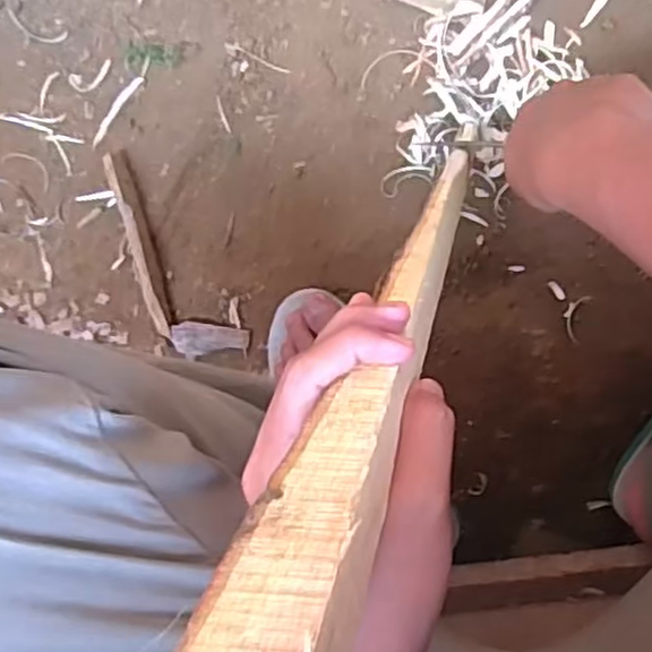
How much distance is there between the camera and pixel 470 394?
0.633 meters

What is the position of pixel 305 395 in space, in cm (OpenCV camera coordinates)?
(-0.7, 2.6, 28.7)

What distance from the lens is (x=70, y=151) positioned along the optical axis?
742mm

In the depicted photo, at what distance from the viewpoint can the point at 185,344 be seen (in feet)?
2.347

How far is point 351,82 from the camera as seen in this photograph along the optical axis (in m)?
0.640

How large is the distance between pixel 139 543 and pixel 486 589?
1.282 ft

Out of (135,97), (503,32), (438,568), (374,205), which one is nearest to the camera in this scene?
(438,568)

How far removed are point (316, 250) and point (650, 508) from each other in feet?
1.161

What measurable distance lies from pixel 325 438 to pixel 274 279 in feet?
1.443

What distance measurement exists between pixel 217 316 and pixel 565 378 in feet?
1.051

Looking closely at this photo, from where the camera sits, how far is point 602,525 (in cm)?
64.3

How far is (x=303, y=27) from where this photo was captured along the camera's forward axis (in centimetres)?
64.6

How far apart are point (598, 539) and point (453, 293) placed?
0.838ft

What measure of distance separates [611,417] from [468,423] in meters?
0.124

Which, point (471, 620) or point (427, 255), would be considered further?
point (471, 620)

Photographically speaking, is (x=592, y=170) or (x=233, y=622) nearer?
(x=233, y=622)

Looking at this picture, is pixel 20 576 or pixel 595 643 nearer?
pixel 20 576

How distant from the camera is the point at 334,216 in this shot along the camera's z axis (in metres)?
0.665

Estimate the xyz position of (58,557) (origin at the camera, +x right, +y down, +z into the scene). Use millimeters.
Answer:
(-94, 83, 289)

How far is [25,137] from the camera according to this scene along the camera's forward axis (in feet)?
2.452

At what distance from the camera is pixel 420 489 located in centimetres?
27.8

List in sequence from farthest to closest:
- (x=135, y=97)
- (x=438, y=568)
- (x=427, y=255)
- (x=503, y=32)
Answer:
(x=135, y=97) → (x=503, y=32) → (x=427, y=255) → (x=438, y=568)

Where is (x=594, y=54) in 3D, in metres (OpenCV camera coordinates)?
(0.211, -0.213, 0.566)
